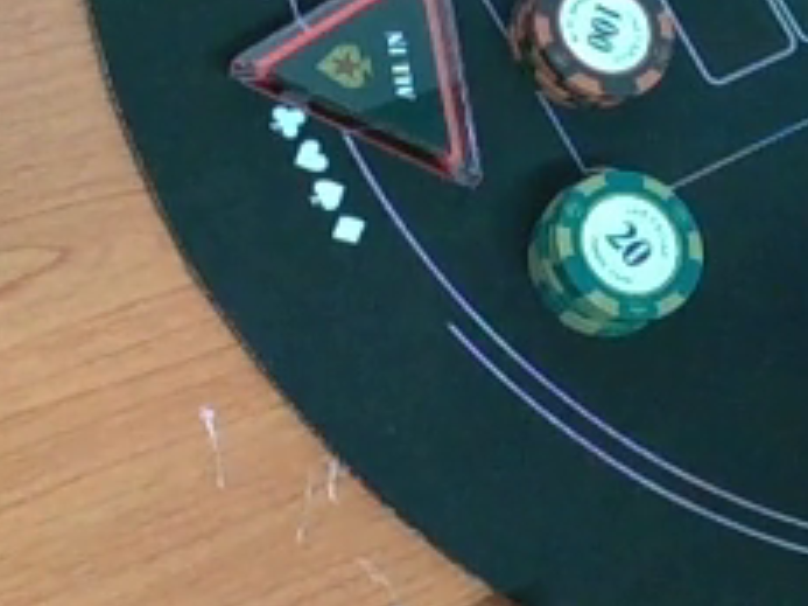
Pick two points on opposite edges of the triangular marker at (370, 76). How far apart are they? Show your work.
True size ≈ 5.3 cm
Opposite edges: (268, 95), (461, 61)
Size in pixels = √((461 − 268)² + (95 − 61)²) = 196 px
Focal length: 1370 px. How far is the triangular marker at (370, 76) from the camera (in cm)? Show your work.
Depth = focal length × true size / size in pixels = 1370 × 5.3 / 196 = 37.0 cm
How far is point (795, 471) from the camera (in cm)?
36.7
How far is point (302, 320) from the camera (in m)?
0.343
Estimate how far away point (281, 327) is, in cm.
34.1
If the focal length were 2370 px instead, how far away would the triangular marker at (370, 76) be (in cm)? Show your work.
Depth = focal length × true size / size in pixels = 2370 × 5.3 / 196 = 64.1 cm
